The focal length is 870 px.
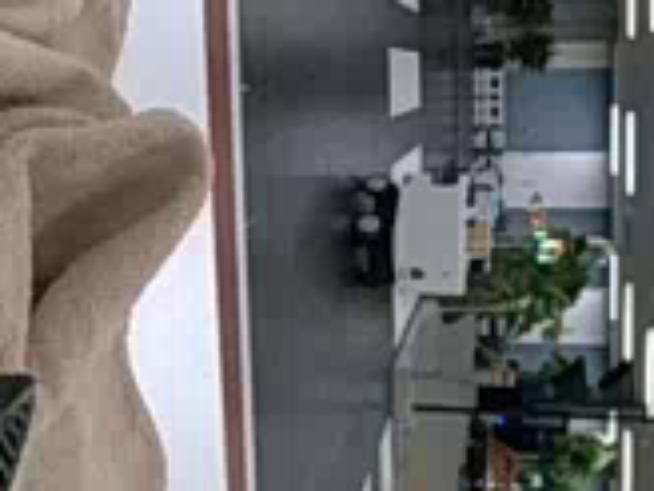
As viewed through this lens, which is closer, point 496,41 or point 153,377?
point 153,377

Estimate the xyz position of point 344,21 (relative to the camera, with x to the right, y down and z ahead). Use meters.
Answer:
(0.110, -1.320, 5.001)

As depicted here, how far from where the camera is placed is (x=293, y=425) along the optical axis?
399.2cm

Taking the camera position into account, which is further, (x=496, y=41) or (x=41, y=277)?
(x=496, y=41)

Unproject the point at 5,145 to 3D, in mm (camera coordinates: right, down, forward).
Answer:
(-118, -38, 324)

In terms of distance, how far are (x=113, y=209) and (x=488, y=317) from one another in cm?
803.1

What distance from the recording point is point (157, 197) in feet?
1.26

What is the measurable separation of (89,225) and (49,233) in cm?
1.6

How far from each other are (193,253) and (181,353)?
69 mm

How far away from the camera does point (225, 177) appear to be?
304.2cm

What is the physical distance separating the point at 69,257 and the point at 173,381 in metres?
0.25

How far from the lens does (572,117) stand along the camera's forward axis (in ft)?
25.71

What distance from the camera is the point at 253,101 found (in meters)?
3.38

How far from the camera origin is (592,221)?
26.426 ft

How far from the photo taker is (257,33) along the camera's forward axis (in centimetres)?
340.2

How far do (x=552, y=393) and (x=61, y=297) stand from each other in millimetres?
7191

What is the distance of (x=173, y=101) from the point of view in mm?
580

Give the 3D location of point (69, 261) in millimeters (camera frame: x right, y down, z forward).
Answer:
(-105, 6, 363)

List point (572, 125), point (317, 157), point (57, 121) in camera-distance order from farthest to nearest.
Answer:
point (572, 125) → point (317, 157) → point (57, 121)

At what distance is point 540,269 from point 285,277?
460.2 centimetres

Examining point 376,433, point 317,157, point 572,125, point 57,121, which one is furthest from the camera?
point 572,125

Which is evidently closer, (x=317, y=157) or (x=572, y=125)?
(x=317, y=157)

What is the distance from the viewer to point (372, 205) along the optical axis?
5.34m
